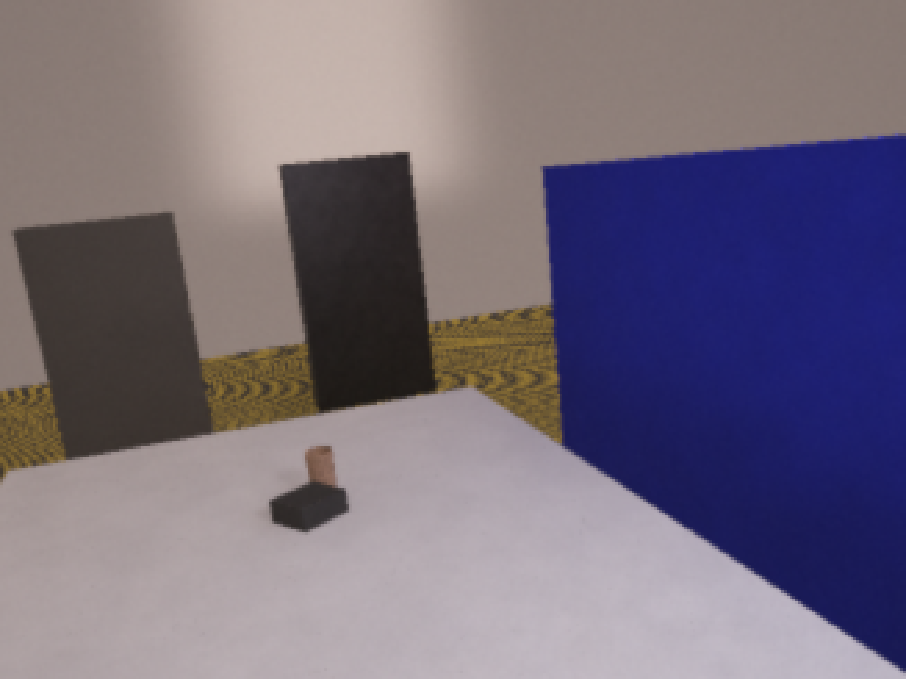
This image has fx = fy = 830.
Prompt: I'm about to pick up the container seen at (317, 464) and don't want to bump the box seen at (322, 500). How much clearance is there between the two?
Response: Around 0.5 inches.

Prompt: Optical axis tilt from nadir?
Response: Around 79°.

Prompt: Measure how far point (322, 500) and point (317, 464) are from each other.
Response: Around 3.3 inches.

